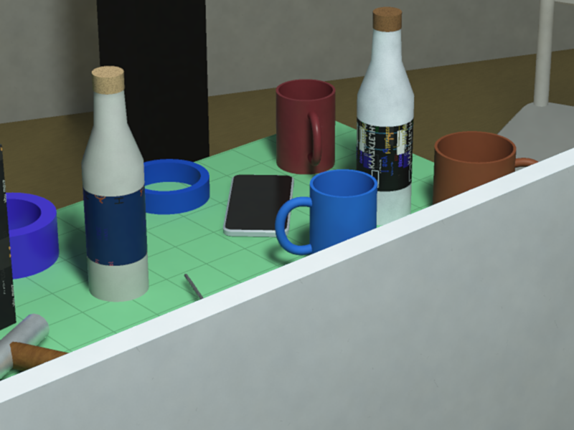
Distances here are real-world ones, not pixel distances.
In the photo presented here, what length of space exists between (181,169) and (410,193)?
268 mm

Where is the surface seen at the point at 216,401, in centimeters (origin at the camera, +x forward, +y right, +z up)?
(111.0, -4.5, -11.8)

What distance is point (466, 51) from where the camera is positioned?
4846 mm

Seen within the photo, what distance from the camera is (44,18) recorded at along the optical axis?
440.4cm

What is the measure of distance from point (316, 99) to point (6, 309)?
0.471 metres

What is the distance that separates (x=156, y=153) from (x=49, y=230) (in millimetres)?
1828

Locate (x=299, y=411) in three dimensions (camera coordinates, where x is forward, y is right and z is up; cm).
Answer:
(116.7, 0.8, -13.1)

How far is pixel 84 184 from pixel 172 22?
6.107ft

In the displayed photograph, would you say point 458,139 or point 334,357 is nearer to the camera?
point 334,357

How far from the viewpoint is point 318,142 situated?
6.382ft

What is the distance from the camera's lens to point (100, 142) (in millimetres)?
1667

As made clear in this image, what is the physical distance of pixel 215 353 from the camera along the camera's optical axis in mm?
1095

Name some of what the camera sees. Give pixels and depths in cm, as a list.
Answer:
- bottle (114,196): 167.9 cm

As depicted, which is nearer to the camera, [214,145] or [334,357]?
[334,357]

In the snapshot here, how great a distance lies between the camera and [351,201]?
5.673ft

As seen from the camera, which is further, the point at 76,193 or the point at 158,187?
the point at 76,193

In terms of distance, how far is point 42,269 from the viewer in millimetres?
1788

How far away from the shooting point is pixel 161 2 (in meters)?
3.483
